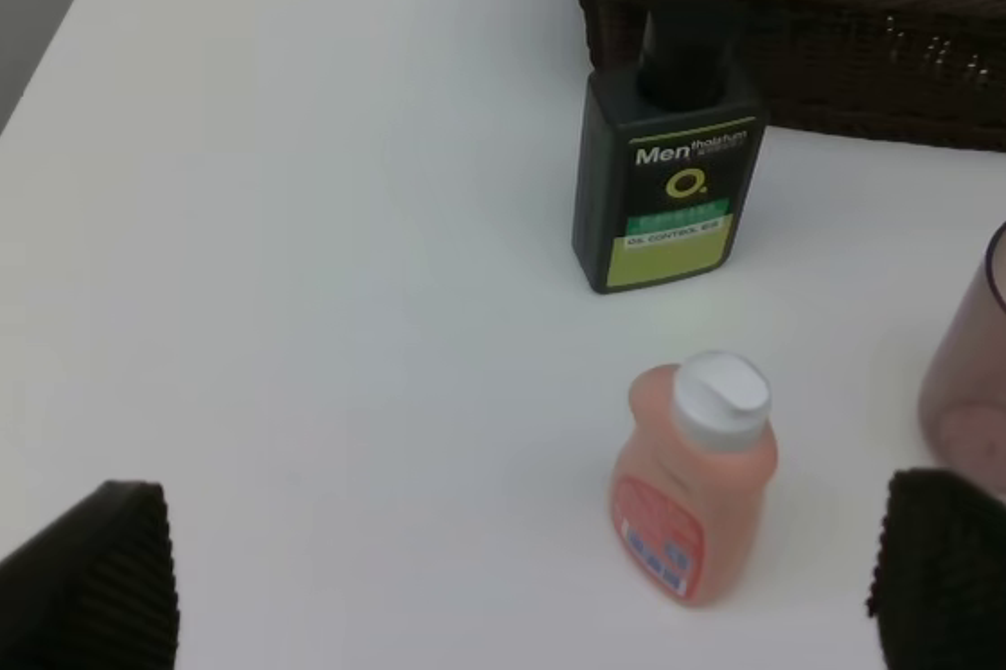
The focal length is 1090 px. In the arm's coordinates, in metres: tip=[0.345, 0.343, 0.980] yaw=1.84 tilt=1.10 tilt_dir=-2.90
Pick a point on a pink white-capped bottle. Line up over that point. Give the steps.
Pink white-capped bottle: pixel (696, 500)
Spot straight below the gripper: below the image
Offset right in the image ≈ 0.083 m
Offset up in the image ≈ 0.122 m
Image right, in the arm's axes = (cos(yaw), sin(yaw)) = (cos(1.84), sin(1.84)) = (-0.266, 0.964)
Image up, in the arm's axes = (-sin(yaw), cos(yaw)) = (-0.964, -0.266)
Move = offset right · image right + offset up · image up = 0.083 · (-0.266, 0.964) + 0.122 · (-0.964, -0.266) = (-0.140, 0.048) m
Goal = tip + move = (0.345, 0.343) + (-0.140, 0.048) = (0.205, 0.391) m
Distance to move = √((-0.140)² + 0.048²) = 0.148 m
Lined up to begin with (within 0.02 m)? 0.148 ≥ 0.02, so no
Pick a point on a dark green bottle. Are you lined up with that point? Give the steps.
Dark green bottle: pixel (665, 194)
Spot straight below the gripper: below the image
Offset right in the image ≈ 0.087 m
Offset up in the image ≈ 0.272 m
Image right, in the arm's axes = (cos(yaw), sin(yaw)) = (cos(1.84), sin(1.84)) = (-0.266, 0.964)
Image up, in the arm's axes = (-sin(yaw), cos(yaw)) = (-0.964, -0.266)
Move = offset right · image right + offset up · image up = 0.087 · (-0.266, 0.964) + 0.272 · (-0.964, -0.266) = (-0.285, 0.012) m
Goal = tip + move = (0.345, 0.343) + (-0.285, 0.012) = (0.060, 0.355) m
Distance to move = √((-0.285)² + 0.012²) = 0.285 m
Lined up (within 0.02 m)? 0.285 ≥ 0.02, so no
